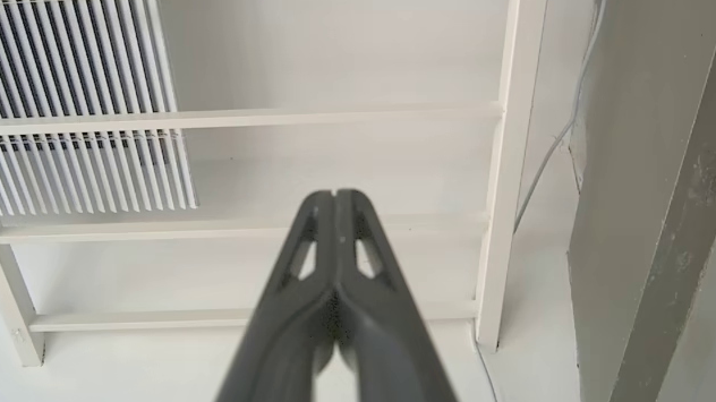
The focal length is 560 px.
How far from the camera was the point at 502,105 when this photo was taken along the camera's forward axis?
2.593 feet

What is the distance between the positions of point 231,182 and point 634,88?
70.2 cm

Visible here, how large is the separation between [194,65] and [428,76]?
431 millimetres

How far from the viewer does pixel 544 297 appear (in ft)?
3.461

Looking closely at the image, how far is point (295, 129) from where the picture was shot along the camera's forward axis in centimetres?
104.2

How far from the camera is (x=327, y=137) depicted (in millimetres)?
1058

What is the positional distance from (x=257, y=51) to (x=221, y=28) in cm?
7.5

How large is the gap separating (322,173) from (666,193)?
1.942ft

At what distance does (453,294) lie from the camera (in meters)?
1.026

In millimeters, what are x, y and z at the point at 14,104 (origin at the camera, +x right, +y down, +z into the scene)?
(-514, -143, 781)

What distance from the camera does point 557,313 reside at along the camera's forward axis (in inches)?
41.38

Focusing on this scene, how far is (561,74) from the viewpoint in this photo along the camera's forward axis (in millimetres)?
976

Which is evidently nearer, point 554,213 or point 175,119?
point 175,119

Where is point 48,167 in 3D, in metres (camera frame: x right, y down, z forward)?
(-0.506, -0.054, 0.866)

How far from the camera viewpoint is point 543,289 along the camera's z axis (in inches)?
41.66

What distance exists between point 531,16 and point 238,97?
546 mm

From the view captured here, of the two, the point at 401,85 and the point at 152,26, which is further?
the point at 401,85

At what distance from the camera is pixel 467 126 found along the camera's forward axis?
3.463 ft

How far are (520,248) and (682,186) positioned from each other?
1.285 ft

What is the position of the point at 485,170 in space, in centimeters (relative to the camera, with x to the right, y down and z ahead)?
(24.8, -6.1, 110.2)

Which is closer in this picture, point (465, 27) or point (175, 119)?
point (175, 119)
